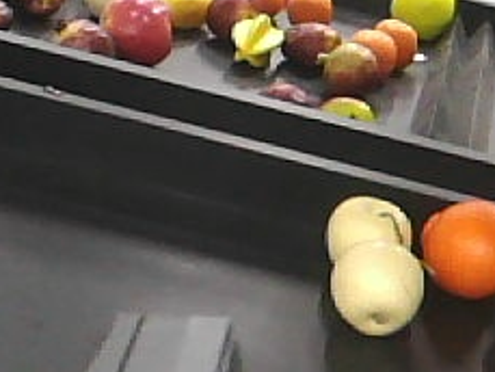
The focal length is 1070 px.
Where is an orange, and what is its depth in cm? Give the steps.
Location: (474, 247)
Opposite edges: (472, 200), (472, 299)
Size in pixels = 299 - 200 = 99 px
Real size ≈ 9.5 cm
Depth = focal length * real size / size in pixels = 1070 * 9.5 / 99 = 102.7 cm
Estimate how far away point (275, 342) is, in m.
0.893
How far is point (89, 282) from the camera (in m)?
0.919
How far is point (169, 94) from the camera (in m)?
1.193
